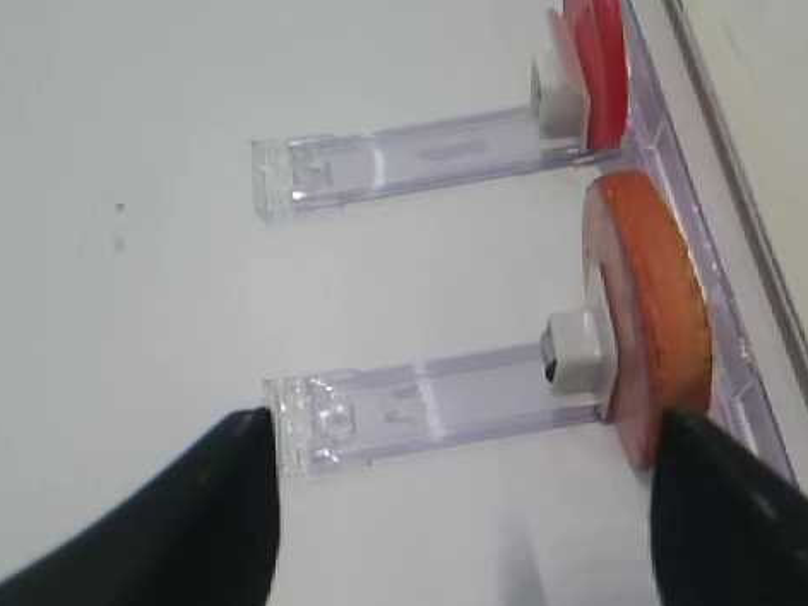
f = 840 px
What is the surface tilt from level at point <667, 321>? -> 22 deg
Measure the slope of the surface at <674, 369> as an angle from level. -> 45 deg
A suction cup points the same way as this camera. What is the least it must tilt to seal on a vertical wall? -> 65 deg
